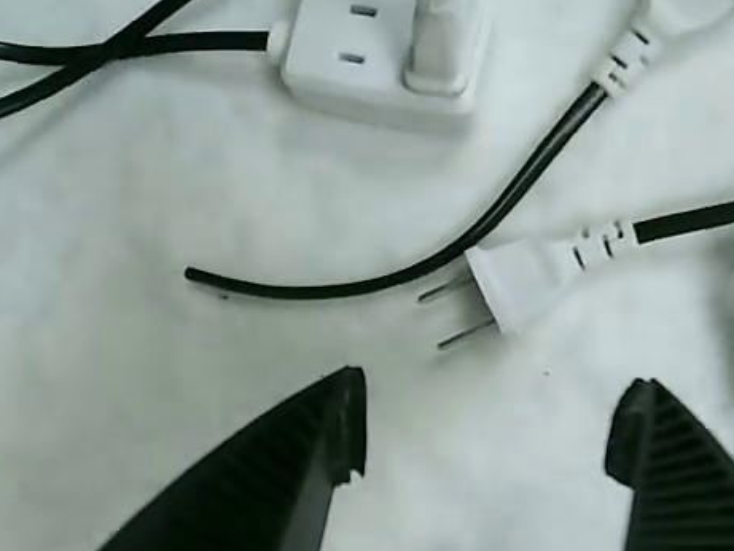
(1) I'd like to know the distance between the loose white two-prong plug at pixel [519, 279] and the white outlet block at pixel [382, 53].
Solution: 6.4cm
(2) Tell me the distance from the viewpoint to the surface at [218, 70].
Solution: 20.9cm
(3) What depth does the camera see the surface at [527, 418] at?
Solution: 17.4cm
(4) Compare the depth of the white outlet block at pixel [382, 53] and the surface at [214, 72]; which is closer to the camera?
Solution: The white outlet block at pixel [382, 53]
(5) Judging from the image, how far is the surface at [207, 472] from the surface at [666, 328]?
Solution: 11.5cm
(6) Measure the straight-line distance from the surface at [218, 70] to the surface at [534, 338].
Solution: 11.6cm
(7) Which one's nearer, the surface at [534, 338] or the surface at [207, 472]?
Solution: The surface at [207, 472]
